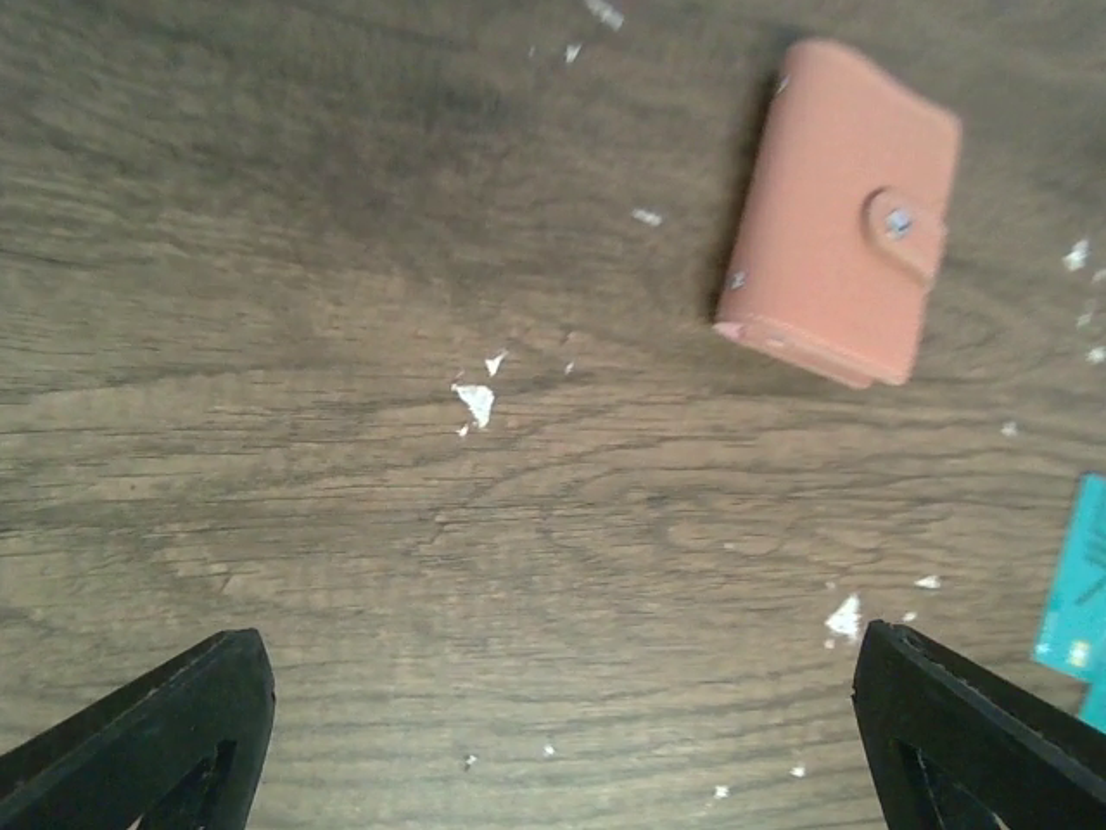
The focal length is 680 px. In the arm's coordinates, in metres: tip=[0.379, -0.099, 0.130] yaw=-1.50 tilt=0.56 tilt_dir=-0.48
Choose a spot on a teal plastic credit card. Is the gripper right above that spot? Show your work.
Teal plastic credit card: at (1068, 647)
Spot straight below the gripper: (443, 547)
Offset right in the picture ≈ 0.271 m
Offset up in the picture ≈ -0.059 m
Picture right, in the arm's axes = (cos(yaw), sin(yaw)) = (cos(-1.50), sin(-1.50)) = (0.071, -0.997)
Picture up, in the arm's axes = (-sin(yaw), cos(yaw)) = (0.997, 0.071)
Move = offset right · picture right + offset up · picture up = 0.271 · (0.071, -0.997) + (-0.059) · (0.997, 0.071) = (-0.040, -0.274) m
Goal = tip + move = (0.379, -0.099) + (-0.040, -0.274) = (0.339, -0.373) m
Distance to move = √((-0.040)² + (-0.274)²) = 0.277 m
Lined up (within 0.02 m)? 0.277 ≥ 0.02, so no
